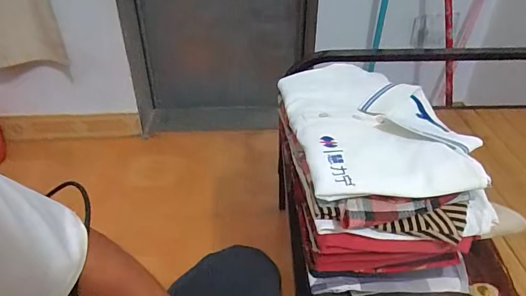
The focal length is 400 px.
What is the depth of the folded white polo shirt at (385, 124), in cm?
57.2
